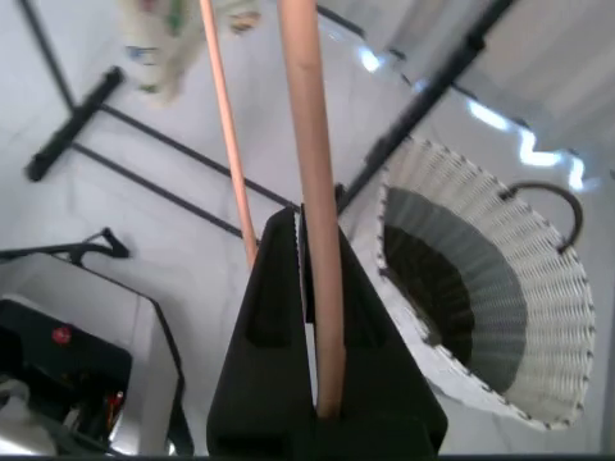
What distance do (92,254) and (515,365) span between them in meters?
0.97

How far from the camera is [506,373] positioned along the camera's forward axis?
86.4 centimetres

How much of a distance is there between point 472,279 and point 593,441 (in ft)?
1.99

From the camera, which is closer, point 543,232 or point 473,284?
point 543,232

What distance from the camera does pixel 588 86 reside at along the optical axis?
1.25 meters

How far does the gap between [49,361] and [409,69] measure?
130.1 cm

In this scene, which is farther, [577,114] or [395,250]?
[577,114]

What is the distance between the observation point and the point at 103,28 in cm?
120.0

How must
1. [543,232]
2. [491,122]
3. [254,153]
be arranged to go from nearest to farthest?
1. [543,232]
2. [254,153]
3. [491,122]

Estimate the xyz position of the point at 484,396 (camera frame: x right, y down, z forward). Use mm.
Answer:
(277, 261, 682)

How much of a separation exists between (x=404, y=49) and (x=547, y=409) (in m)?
1.11

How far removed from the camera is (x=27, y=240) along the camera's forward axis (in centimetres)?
95.9

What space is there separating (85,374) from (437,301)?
2.707 ft

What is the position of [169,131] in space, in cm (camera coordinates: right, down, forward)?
(-39.2, -28.3, 114.9)

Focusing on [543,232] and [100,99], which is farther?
[100,99]

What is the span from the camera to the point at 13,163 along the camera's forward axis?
3.302ft

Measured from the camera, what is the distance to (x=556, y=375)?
765 mm

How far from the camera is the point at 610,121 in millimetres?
1309

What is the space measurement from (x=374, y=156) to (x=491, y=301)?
474mm

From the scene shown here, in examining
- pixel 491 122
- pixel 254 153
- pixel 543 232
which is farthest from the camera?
pixel 491 122

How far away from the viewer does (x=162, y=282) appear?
1.02 metres

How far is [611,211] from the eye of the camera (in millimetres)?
1462

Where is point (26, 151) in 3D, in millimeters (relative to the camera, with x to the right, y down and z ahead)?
(-744, -209, 1025)
